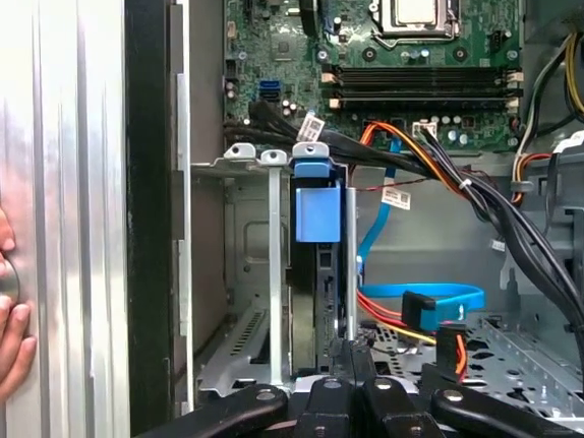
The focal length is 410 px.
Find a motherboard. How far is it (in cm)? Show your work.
Pixel: (347, 37)
Opposite edges: (226, 52), (519, 52)
Size in the image = 519 - 226 = 293 px
Real size ~ 24.2 cm
Distance from the camera = focal length * real size / size in the image = 410 * 24.2 / 293 = 33.9 cm
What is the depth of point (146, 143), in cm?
17.8
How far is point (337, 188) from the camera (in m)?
0.196
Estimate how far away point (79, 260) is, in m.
0.355
